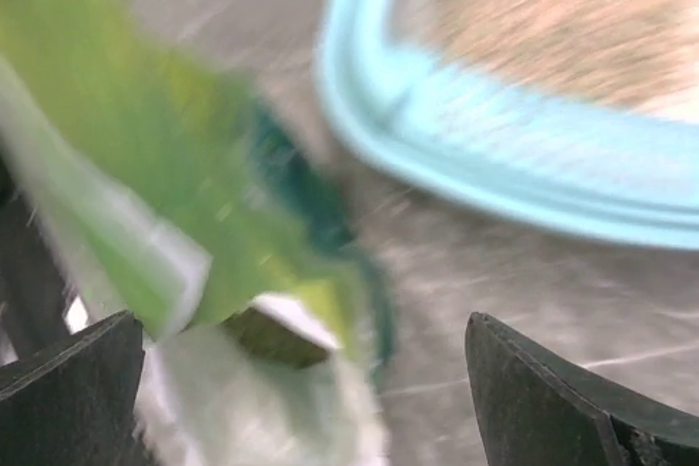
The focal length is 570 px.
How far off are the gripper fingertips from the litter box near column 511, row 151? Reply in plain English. 24.2 centimeters in a straight line.
